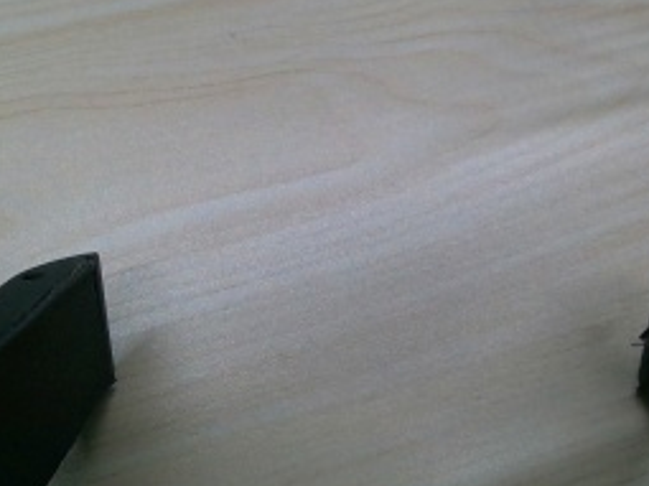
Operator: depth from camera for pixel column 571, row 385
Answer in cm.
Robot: 9.9 cm
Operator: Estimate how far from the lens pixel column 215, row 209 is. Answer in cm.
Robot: 11.6 cm
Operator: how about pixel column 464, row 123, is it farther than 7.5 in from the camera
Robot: no
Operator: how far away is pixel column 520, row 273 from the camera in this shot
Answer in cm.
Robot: 10.9 cm
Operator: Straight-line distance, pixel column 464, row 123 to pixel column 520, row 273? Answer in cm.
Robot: 3.7 cm
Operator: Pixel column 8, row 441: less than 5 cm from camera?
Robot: no
